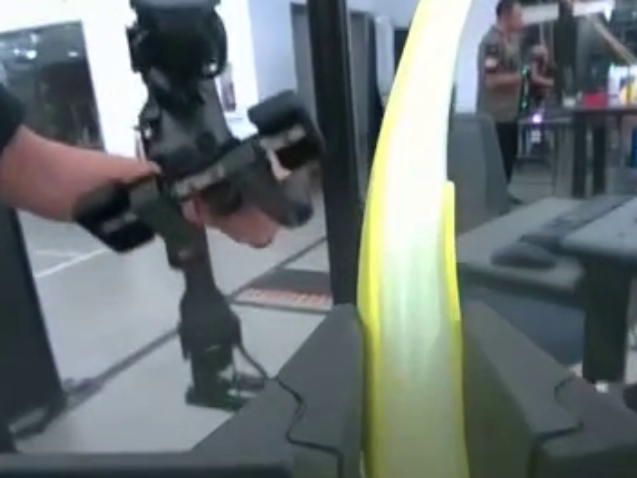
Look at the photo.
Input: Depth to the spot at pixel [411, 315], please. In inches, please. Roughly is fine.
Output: Maybe 4 inches.
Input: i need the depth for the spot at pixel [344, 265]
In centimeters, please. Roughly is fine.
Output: That's 71 centimeters.
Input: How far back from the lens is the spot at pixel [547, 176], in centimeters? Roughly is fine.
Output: The camera is 427 centimeters from the spot at pixel [547, 176].
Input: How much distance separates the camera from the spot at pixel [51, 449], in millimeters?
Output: Its depth is about 2280 millimeters.
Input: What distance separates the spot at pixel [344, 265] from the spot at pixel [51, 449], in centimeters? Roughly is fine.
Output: Roughly 204 centimeters.
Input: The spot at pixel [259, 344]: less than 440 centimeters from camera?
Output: yes
